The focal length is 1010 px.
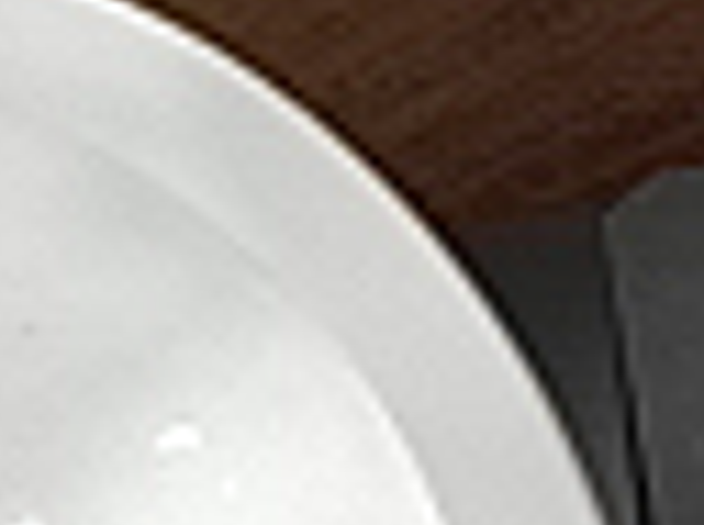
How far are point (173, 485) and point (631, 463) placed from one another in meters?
0.353

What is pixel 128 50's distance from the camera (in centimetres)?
13.8

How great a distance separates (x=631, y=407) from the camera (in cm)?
47.3

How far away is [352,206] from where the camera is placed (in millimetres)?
141

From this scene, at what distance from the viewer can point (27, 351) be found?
171 mm

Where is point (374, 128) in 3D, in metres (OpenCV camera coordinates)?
(0.019, -0.117, 0.868)

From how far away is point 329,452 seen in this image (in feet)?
0.538

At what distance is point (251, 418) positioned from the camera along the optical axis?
0.166 meters

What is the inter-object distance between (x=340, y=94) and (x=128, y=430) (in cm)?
75.4

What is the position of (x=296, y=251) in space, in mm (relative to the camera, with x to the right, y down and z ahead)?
(-8, -2, 148)

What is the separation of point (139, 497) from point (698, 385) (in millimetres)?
340

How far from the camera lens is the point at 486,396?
0.467 feet

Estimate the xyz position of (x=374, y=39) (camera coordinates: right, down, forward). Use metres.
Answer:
(0.019, -0.188, 0.834)

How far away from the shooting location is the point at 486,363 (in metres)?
0.141

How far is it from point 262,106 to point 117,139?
2.7 cm

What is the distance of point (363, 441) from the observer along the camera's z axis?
16.2 cm

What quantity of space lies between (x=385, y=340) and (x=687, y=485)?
13.44 inches
